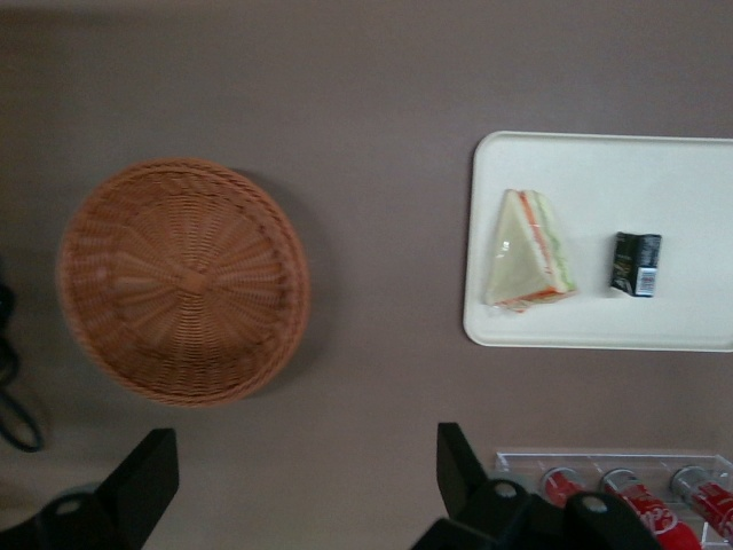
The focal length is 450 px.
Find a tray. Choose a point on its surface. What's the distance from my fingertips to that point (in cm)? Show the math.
Where the fingertips would meet: at (336, 423), depth ≈ 16.3 cm
Tray: at (687, 172), depth ≈ 53.9 cm
Forward = object depth − fingertip depth = 53.9 − 16.3 = 37.6 cm
Right of the fingertips ≈ 40.1 cm
Down from the fingertips ≈ -18.5 cm
Distance = √(forward² + right² + down²) = √(37.6² + 40.1² + (-18.5)²) = 58.0 cm
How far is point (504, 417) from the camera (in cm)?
58.9
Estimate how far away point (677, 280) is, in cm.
55.9
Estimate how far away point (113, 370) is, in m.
0.521
